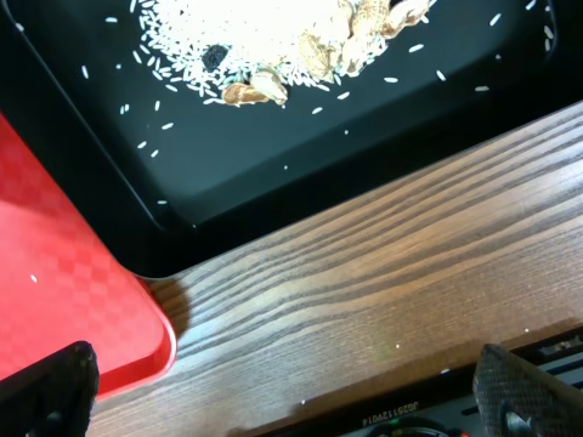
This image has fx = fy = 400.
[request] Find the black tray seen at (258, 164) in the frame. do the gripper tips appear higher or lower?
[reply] lower
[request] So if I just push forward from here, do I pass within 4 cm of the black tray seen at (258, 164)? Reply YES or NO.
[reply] YES
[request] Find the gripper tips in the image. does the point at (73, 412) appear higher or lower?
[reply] lower
